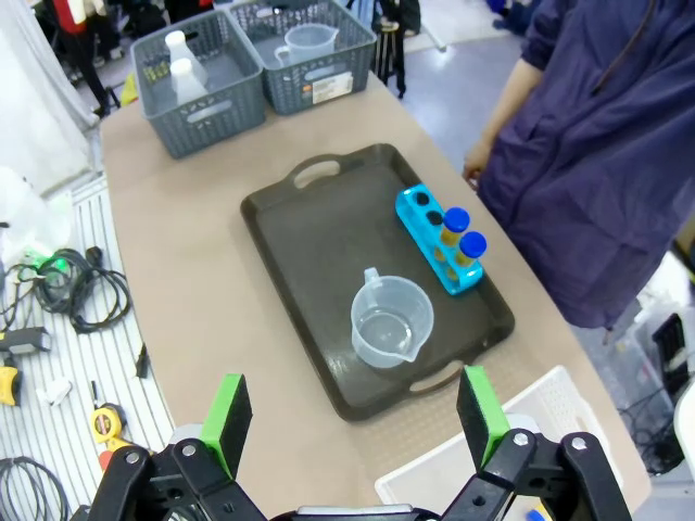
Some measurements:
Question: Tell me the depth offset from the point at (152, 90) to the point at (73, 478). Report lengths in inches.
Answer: -7.5

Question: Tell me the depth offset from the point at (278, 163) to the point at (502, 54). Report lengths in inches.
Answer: 62.4

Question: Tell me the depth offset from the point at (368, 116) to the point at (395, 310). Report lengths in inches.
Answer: -7.8

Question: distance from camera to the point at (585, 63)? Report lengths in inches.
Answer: 17.8

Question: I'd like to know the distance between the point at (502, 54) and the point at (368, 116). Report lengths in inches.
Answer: 85.3

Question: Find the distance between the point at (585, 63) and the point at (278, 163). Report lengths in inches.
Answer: 21.3

